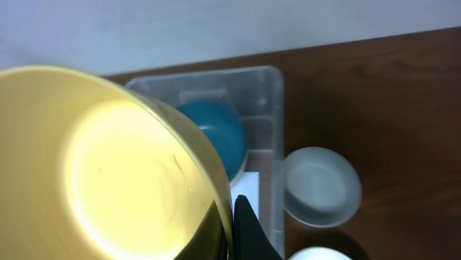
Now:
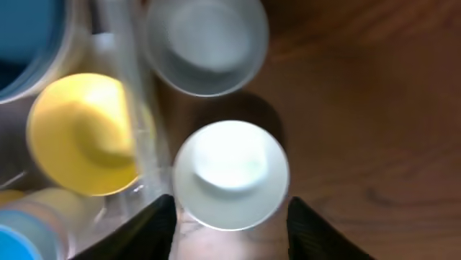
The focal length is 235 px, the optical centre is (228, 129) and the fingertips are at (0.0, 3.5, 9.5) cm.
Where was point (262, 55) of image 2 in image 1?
[356, 205]
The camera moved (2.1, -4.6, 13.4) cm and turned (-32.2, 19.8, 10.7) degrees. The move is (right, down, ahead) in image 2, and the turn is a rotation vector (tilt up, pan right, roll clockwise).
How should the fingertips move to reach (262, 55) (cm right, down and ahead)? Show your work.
In image 1: (356, 205)
Lens distortion: small
With the camera's turn undone = (356, 205) rotated by (32.2, -19.8, -10.7) degrees = (262, 52)
Shift in y = 52 - 55 = -3 px, too small to triangulate
Estimated depth ≈ 26.8 cm
Right of the camera = (x - centre x) * depth / focal length = (262 - 228) * 26.8 / 235 = 3.9 cm
Down from the camera = (y - centre y) * depth / focal length = (55 - 129) * 26.8 / 235 = -8.4 cm
Offset = (right, down, depth) - fingertips = (3.9, -8.4, 26.8) - (0.0, 3.5, 9.5) = (3.9, -11.9, 17.3) cm
Is that point where the fingertips would close? no
